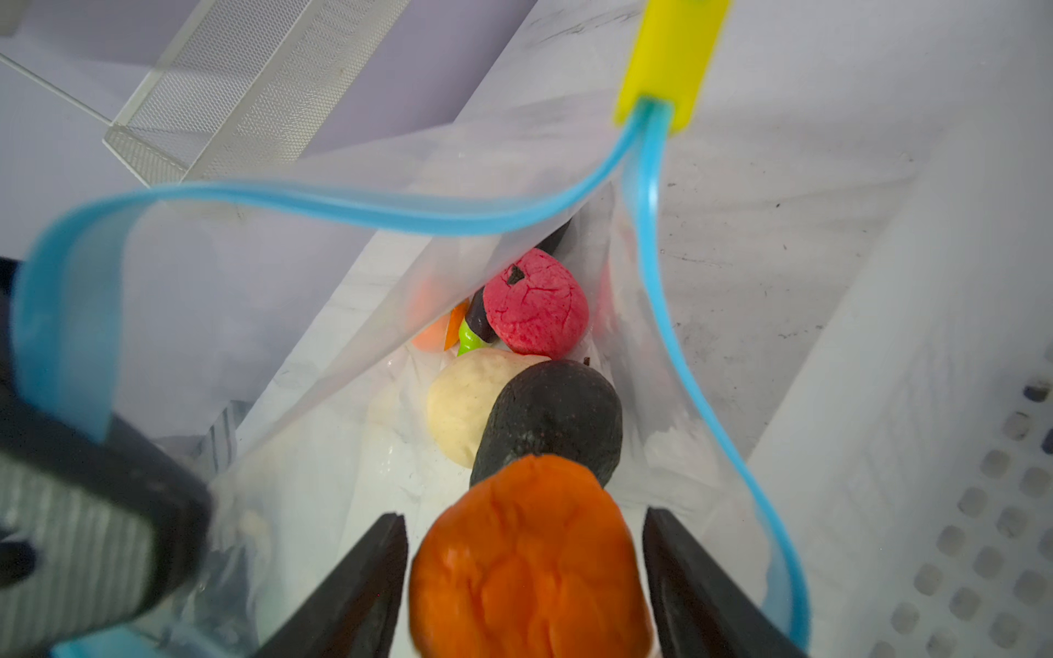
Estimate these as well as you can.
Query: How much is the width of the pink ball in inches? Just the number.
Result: 2.3
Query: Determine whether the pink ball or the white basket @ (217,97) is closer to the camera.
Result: pink ball
